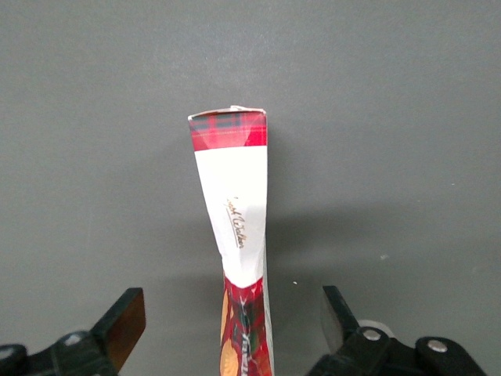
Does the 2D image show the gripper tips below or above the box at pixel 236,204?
below
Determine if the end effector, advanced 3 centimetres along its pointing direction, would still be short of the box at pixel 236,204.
nope
